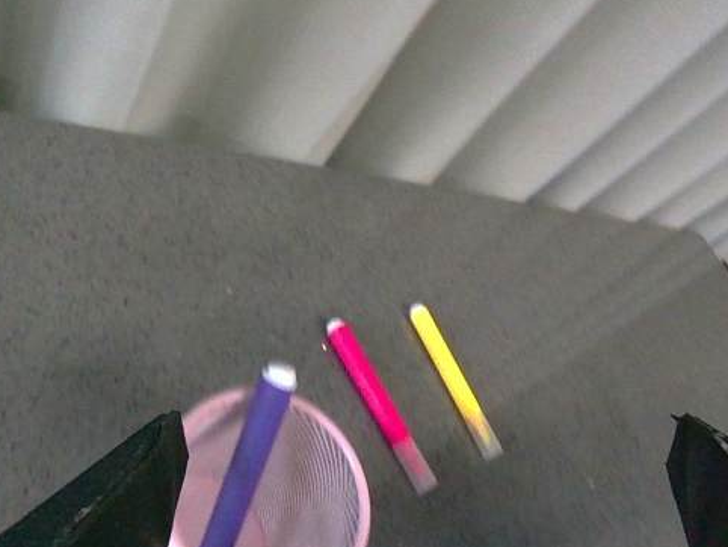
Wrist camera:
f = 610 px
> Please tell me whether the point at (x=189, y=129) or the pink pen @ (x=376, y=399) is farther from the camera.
point at (x=189, y=129)
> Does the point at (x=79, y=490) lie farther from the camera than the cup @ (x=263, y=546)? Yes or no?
no
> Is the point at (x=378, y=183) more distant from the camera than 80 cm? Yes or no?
no
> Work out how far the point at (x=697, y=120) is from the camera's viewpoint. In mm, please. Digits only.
690
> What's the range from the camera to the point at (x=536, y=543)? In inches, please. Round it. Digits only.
17
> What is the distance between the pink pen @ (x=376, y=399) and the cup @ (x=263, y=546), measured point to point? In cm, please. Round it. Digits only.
14
